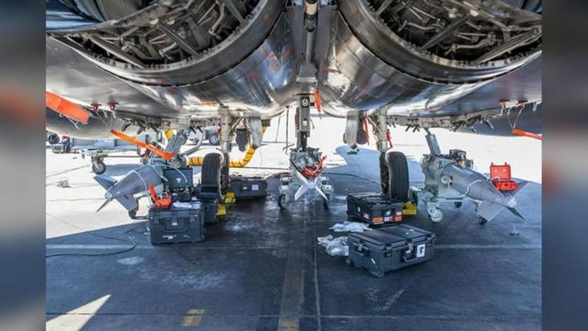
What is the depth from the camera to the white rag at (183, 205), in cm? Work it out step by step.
Edges: (172, 204), (192, 206)
Physical size parallel to the image plane ≈ 35.0 cm
Size in the image = √((192 − 172)² + (206 − 204)²) = 20 px
Focal length ≈ 410 px
Distance = focal length × physical size ÷ size in the image = 410 × 35.0 ÷ 20 = 717.5 cm
